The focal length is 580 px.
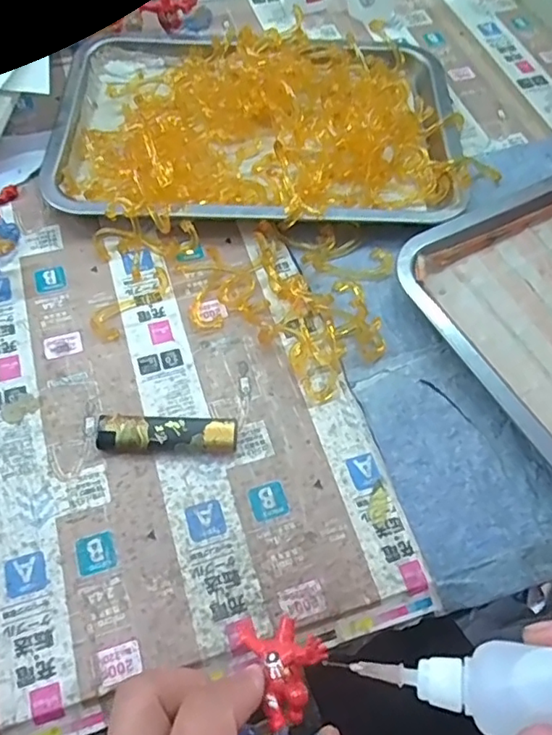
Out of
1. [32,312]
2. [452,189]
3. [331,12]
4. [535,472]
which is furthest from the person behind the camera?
[331,12]

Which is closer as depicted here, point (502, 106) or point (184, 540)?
point (184, 540)

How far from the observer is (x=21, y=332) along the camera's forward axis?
373mm

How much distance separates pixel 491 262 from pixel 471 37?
279 millimetres

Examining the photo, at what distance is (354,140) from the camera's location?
0.428 m

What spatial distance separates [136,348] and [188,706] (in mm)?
219

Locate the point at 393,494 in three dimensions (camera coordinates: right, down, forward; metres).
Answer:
(0.067, 0.072, 0.330)

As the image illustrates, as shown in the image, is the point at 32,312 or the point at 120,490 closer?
the point at 120,490

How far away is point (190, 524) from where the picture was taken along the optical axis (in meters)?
0.319

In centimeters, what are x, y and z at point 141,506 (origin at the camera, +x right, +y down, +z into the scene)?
(-7.5, 7.8, 32.2)

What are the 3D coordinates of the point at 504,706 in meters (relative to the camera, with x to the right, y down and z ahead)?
(0.075, 0.111, 0.189)

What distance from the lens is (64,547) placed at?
0.308 m

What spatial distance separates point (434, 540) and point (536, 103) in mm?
402

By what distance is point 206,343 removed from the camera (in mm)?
376

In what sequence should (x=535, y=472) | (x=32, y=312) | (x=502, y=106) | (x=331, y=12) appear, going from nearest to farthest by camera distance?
(x=535, y=472) → (x=32, y=312) → (x=502, y=106) → (x=331, y=12)

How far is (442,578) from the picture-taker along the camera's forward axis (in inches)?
12.13

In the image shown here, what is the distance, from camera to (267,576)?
307 mm

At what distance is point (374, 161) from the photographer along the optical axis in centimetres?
43.2

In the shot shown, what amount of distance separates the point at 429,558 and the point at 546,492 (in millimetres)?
81

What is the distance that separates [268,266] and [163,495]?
0.168m

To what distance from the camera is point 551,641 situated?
0.193m

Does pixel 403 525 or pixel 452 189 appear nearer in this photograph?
pixel 403 525

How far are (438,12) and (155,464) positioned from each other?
522 millimetres
